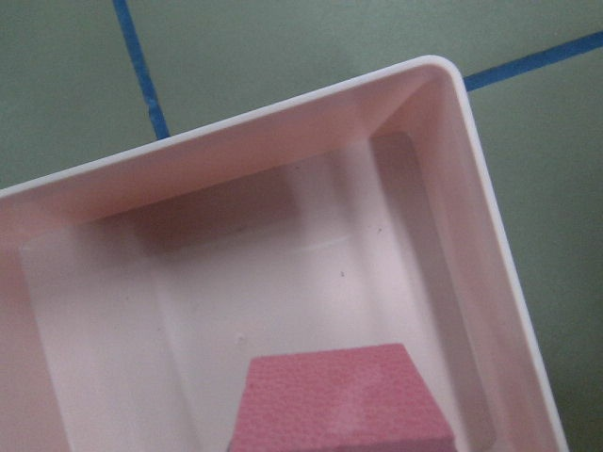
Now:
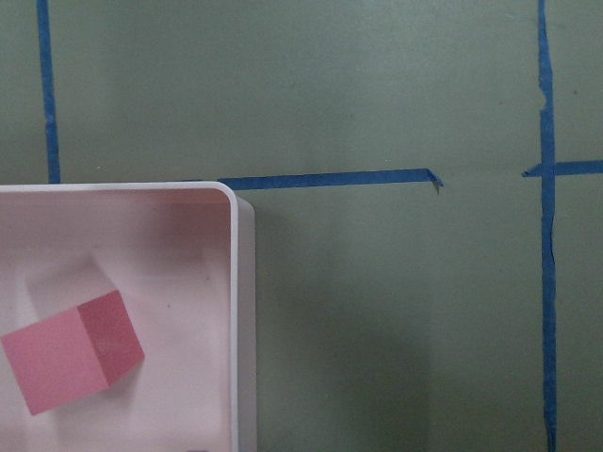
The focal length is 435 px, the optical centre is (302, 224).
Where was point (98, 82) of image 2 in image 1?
[198, 46]
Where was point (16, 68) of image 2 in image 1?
[104, 59]
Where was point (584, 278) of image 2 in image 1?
out of view
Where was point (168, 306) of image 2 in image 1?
[342, 274]
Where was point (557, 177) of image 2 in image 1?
out of view
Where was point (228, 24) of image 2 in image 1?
out of view
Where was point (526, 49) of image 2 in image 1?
out of view
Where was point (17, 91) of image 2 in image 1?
[111, 83]
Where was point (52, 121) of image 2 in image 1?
[157, 104]
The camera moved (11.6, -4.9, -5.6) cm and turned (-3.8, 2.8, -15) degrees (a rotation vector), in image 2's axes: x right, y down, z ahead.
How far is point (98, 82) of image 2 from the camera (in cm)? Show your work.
Match in image 1: (198, 46)
Lens distortion: small
Without the rotation = (198, 46) rotated by (3.8, -2.8, 15) degrees = (228, -15)
Disparity in x = 228 - 98 = 130 px
Pixels from centre = 228 - 302 = -74 px
Depth = (focal length * move right - pixels from centre * move ahead) / disparity = (435 * 11.6 - (-74) * (-5.6)) / 130 = (5046 - 414.4) / 130 = 4631.6 / 130 = 35.6 cm
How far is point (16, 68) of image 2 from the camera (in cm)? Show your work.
Match in image 1: (104, 59)
Lens distortion: small
Without the rotation = (104, 59) rotated by (3.8, -2.8, 15) degrees = (128, -30)
Disparity in x = 128 - 16 = 112 px
Pixels from centre = 128 - 302 = -174 px
Depth = (focal length * move right - pixels from centre * move ahead) / disparity = (435 * 11.6 - (-174) * (-5.6)) / 112 = (5046 - 974.4) / 112 = 4071.6 / 112 = 36.4 cm
